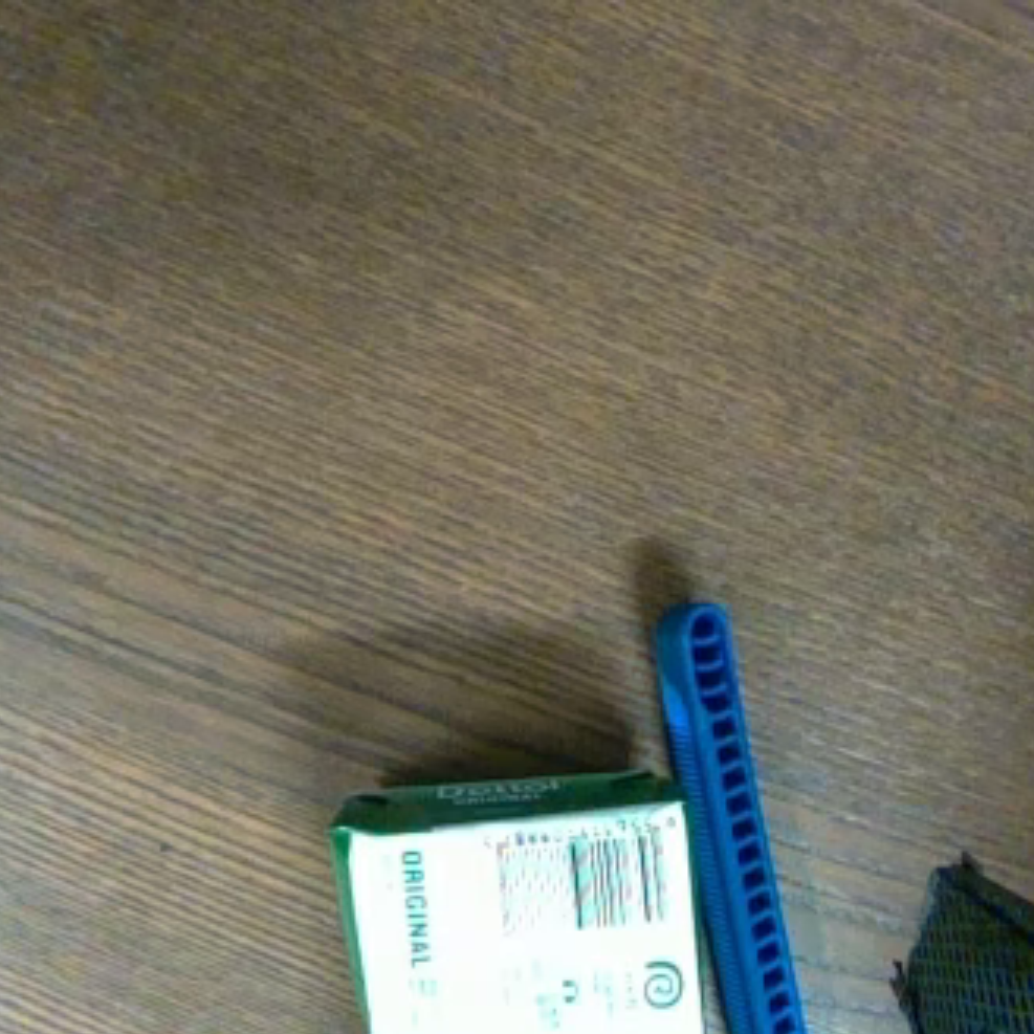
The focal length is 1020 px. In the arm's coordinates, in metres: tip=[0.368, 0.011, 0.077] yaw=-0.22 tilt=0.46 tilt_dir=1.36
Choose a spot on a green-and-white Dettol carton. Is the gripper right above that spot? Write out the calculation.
Green-and-white Dettol carton: pixel (520, 913)
Going straight down, the gripper lands at: (423, 757)
Gap right in the image: about 0.015 m
Gap up in the image: about -0.018 m
Image right, in the arm's axes = (cos(yaw), sin(yaw)) = (cos(-0.22), sin(-0.22)) = (0.976, -0.218)
Image up, in the arm's axes = (-sin(yaw), cos(yaw)) = (0.218, 0.976)
Move = gap right * image right + gap up * image up = 0.015 * (0.976, -0.218) + (-0.018) * (0.218, 0.976) = (0.011, -0.021) m
New position = tip + move = (0.368, 0.011) + (0.011, -0.021) = (0.379, -0.010) m
Length of the move = sqrt(0.011^2 + (-0.021)^2) = 0.024 m
Lined up (within 0.02 m)? 0.024 >= 0.02, so no
